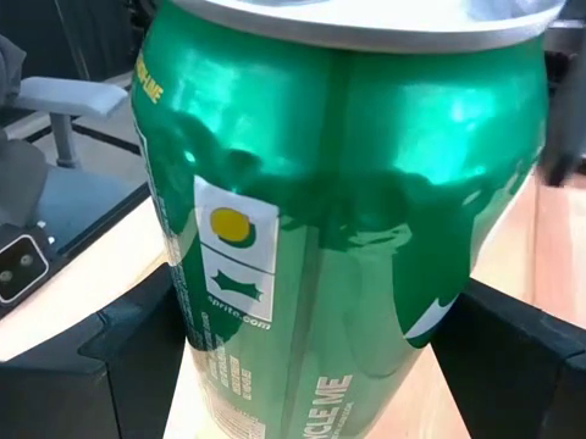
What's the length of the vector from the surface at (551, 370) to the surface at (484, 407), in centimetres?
Roughly 2.2cm.
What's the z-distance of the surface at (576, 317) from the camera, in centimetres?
It's about 32.9cm away.
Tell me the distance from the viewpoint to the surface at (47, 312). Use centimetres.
It's 31.0cm away.
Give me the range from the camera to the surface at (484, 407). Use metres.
It's roughly 0.081m from the lens.
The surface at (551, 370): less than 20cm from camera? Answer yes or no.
yes
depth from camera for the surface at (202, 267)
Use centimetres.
About 6.8cm.
